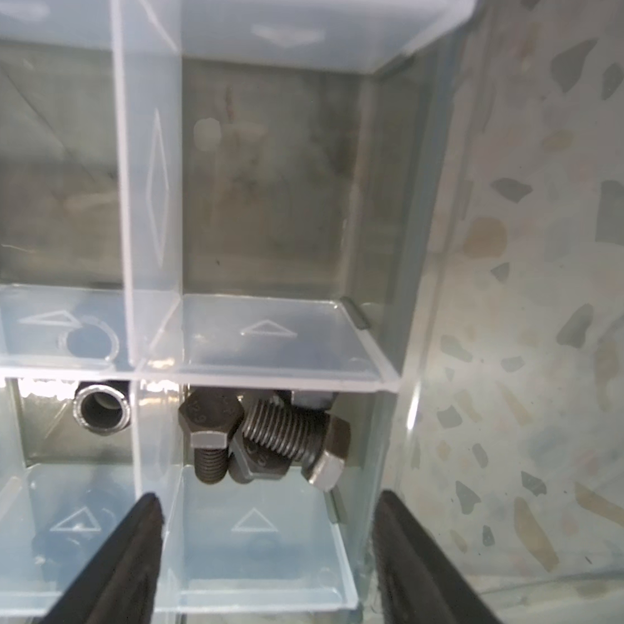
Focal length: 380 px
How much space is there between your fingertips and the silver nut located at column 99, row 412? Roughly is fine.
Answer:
About 80 mm.
